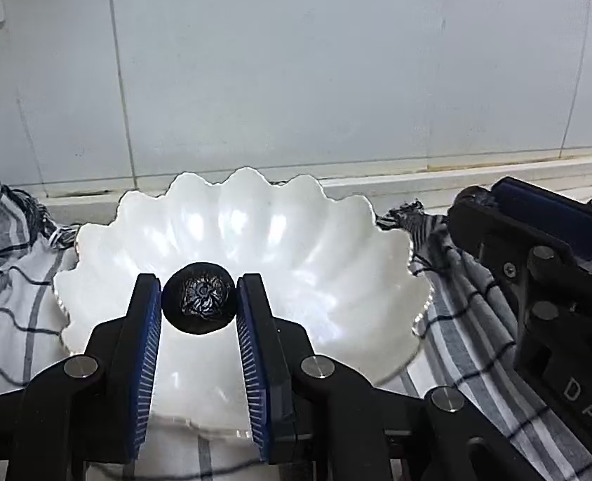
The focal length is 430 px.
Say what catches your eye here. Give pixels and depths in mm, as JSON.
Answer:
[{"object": "scalloped pearly-white bowl", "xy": [351, 261], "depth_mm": 402}]

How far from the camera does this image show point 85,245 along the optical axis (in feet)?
1.070

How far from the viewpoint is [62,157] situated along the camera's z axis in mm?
394

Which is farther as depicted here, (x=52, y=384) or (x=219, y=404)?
(x=219, y=404)

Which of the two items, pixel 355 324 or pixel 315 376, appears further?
pixel 355 324

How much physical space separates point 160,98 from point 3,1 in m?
0.184

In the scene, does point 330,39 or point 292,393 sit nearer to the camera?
point 292,393

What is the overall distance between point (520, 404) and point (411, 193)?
290mm

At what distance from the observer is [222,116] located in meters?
0.410

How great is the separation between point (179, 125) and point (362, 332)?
0.859 feet

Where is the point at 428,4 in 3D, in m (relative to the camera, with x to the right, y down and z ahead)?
(0.149, -0.232, 0.384)

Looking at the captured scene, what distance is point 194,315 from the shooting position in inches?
4.73

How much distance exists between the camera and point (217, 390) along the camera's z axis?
0.301m

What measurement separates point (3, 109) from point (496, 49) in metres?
0.550

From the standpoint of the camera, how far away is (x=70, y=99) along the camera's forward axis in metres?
0.359

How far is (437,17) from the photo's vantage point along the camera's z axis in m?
0.394

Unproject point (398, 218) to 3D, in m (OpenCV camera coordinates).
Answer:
(0.113, -0.021, 0.463)

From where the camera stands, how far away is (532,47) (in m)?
0.441
